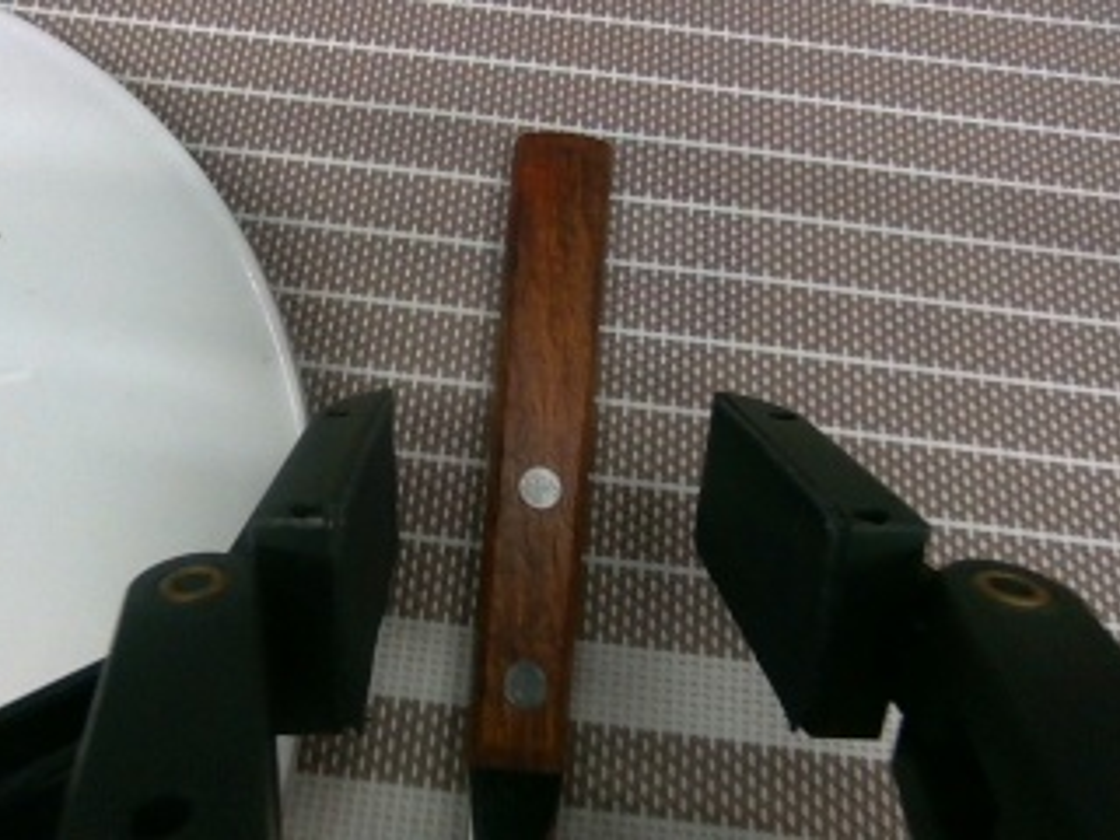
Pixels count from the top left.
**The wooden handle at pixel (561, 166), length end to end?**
Looks like 9.6 centimeters.

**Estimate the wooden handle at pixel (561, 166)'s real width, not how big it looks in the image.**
Around 1.4 centimeters across.

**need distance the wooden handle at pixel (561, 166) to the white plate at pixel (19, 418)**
It's about 9.4 centimeters.

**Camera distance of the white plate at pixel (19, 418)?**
The camera is 11.5 centimeters from the white plate at pixel (19, 418).

